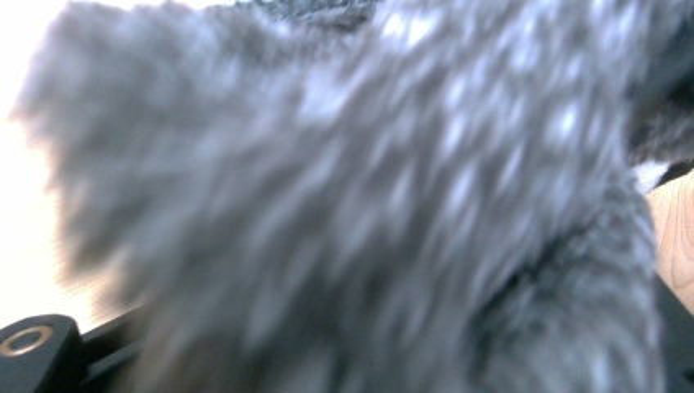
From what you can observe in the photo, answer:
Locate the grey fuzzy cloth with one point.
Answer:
(352, 203)

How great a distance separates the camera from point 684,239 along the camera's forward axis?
22.0cm
